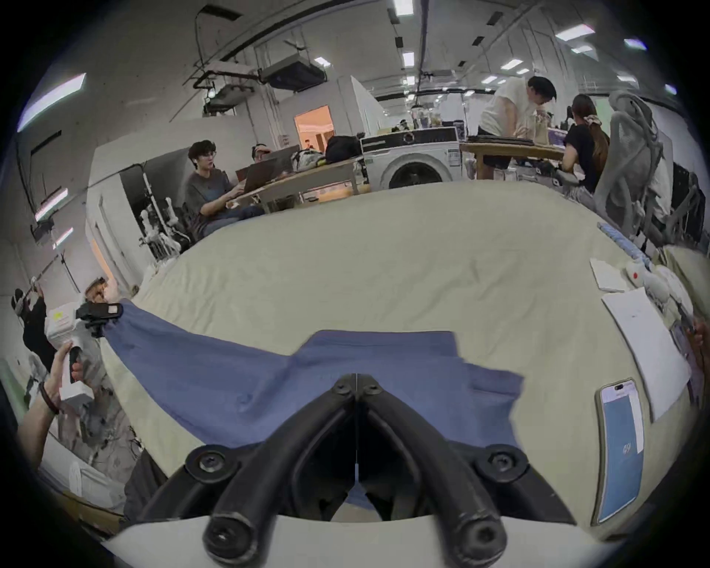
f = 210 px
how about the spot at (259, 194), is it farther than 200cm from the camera Nope
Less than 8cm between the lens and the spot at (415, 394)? Nope
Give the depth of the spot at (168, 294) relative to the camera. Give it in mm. ~550mm
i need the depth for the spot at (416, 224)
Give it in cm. ~50.6cm
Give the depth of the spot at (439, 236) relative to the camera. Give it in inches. ~16.7in
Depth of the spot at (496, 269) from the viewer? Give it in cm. ~29.0cm
